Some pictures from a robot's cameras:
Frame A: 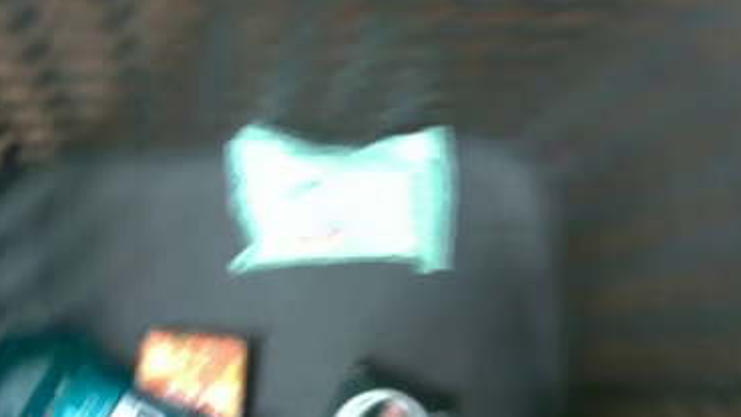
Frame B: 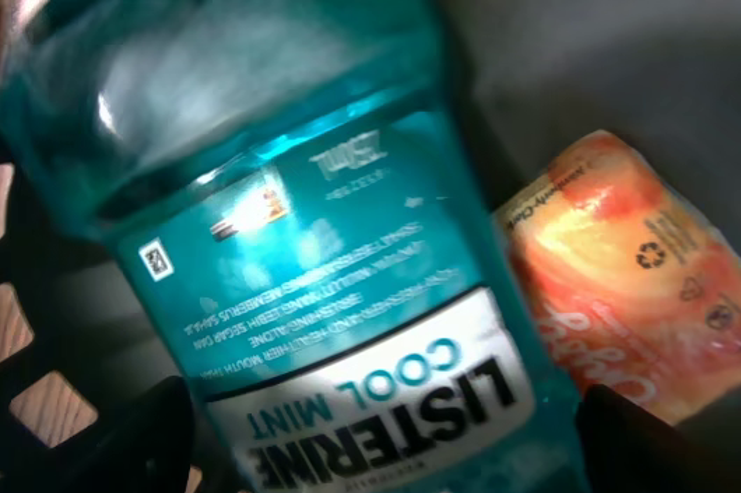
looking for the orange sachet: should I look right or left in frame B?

Right

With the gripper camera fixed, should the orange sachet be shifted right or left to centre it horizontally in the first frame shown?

Right

